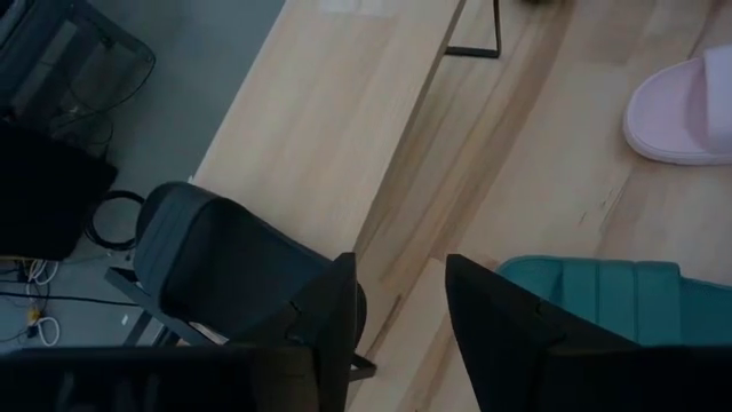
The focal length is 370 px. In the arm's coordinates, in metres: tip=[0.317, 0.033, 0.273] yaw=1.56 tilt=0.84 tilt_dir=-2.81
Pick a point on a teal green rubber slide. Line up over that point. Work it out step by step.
Teal green rubber slide: at (659, 308)
Spot straight below the gripper: (485, 344)
Offset right in the image ≈ 0.125 m
Offset up in the image ≈ 0.015 m
Image right, in the arm's axes = (cos(yaw), sin(yaw)) = (cos(1.56), sin(1.56)) = (0.011, 1.000)
Image up, in the arm's axes = (-sin(yaw), cos(yaw)) = (-1.000, 0.011)
Move = offset right * image right + offset up * image up = 0.125 * (0.011, 1.000) + 0.015 * (-1.000, 0.011) = (-0.014, 0.125) m
Goal = tip + move = (0.317, 0.033) + (-0.014, 0.125) = (0.303, 0.158) m
Distance to move = sqrt((-0.014)^2 + 0.125^2) = 0.126 m
Already lined up (within 0.02 m)? 0.126 >= 0.02, so no
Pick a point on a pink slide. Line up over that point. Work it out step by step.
Pink slide: at (679, 108)
Spot straight below the gripper: (485, 344)
Offset right in the image ≈ 0.195 m
Offset up in the image ≈ 0.190 m
Image right, in the arm's axes = (cos(yaw), sin(yaw)) = (cos(1.56), sin(1.56)) = (0.011, 1.000)
Image up, in the arm's axes = (-sin(yaw), cos(yaw)) = (-1.000, 0.011)
Move = offset right * image right + offset up * image up = 0.195 * (0.011, 1.000) + 0.190 * (-1.000, 0.011) = (-0.188, 0.197) m
Goal = tip + move = (0.317, 0.033) + (-0.188, 0.197) = (0.129, 0.230) m
Distance to move = sqrt((-0.188)^2 + 0.197^2) = 0.272 m
Already lined up (within 0.02 m)? 0.272 >= 0.02, so no
